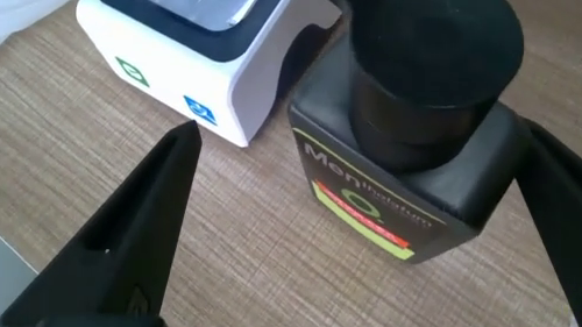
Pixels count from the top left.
How far do you reckon point (215, 308) is from the scanner near (198, 22)? Round it.

The real-world distance between point (215, 308) and the scanner near (198, 22) is approximately 5 inches.

How far do you reckon point (90, 177) is from point (312, 142)? Round it.

The real-world distance between point (90, 177) and point (312, 142) is approximately 6 inches.

How far do you reckon point (349, 300) is from point (48, 250)? Round it.

The real-world distance between point (349, 300) and point (48, 250) is approximately 6 inches.

How far do you reckon point (228, 40) is from point (176, 292)? Round it.

The real-world distance between point (228, 40) and point (176, 292) is approximately 5 inches.

